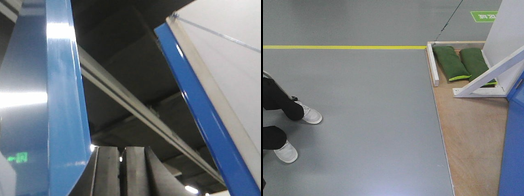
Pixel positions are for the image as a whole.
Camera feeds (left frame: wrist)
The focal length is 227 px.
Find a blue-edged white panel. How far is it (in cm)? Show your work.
Location: (199, 124)
Opposite edges: (199, 129), (220, 119)
Apparent span = sqrt((220 - 199)**2 + (129 - 119)**2) = 23 px
Actual span ~ 5.9 cm
Distance = focal length * actual span / apparent span = 227 * 5.9 / 23 = 58.2 cm
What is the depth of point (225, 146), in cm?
50.2
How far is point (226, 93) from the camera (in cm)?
55.1
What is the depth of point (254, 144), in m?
0.467
